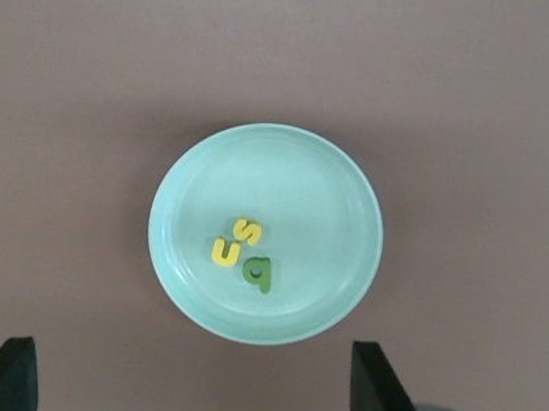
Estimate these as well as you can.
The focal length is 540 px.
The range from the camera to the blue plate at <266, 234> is 47 centimetres.
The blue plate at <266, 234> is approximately 19 centimetres in width.
